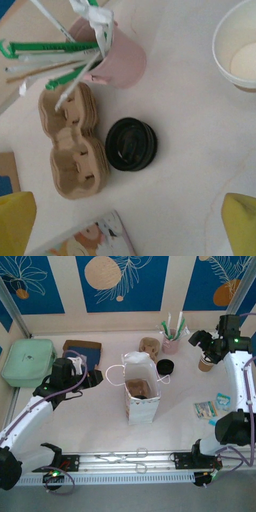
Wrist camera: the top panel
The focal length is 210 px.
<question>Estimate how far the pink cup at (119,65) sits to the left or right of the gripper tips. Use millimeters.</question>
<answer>15 mm to the left</answer>
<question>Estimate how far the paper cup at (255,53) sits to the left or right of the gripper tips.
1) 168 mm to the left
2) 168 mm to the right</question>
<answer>2)</answer>
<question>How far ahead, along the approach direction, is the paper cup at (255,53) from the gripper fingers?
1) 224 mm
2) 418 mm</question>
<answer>1)</answer>
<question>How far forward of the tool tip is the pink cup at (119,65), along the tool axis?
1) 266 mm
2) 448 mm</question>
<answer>1)</answer>
